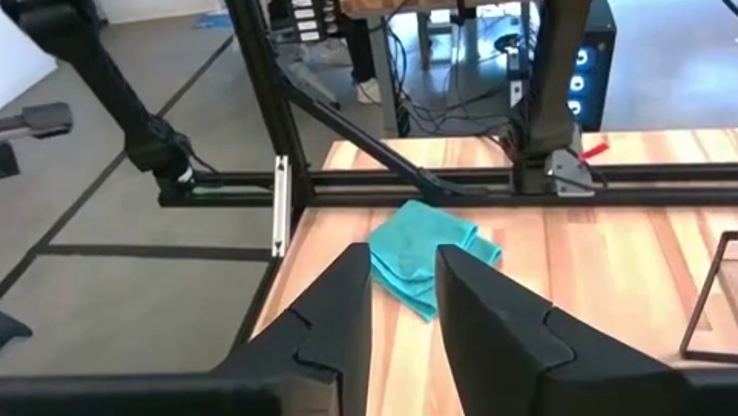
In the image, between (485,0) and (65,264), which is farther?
(65,264)

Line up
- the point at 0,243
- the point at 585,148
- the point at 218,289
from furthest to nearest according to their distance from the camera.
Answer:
the point at 0,243, the point at 218,289, the point at 585,148

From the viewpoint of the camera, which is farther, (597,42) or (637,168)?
(597,42)

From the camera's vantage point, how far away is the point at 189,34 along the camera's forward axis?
4148 mm

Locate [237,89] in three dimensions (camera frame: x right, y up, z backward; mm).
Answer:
(-856, 769, -3193)

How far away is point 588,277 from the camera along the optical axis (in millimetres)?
633

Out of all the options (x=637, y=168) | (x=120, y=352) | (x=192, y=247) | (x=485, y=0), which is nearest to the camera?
(x=637, y=168)

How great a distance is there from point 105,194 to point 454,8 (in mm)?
1954

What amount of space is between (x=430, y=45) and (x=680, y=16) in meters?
1.575

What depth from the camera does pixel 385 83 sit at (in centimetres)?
185.0

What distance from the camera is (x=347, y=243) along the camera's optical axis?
753mm

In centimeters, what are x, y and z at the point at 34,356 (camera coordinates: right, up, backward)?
(-118.6, -52.7, -177.7)

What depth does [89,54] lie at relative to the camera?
2.131ft

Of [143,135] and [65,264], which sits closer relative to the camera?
[143,135]

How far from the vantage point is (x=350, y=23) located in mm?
1798

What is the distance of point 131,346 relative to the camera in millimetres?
1749

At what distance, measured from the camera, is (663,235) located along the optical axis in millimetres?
662

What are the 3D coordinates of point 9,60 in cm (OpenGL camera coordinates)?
(-263.8, 108.2, -355.6)

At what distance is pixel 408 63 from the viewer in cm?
300.1

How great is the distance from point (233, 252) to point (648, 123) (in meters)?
1.957

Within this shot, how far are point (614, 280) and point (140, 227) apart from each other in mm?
2105

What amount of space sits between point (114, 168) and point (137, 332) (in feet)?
4.112

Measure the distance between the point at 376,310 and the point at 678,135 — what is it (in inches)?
22.75
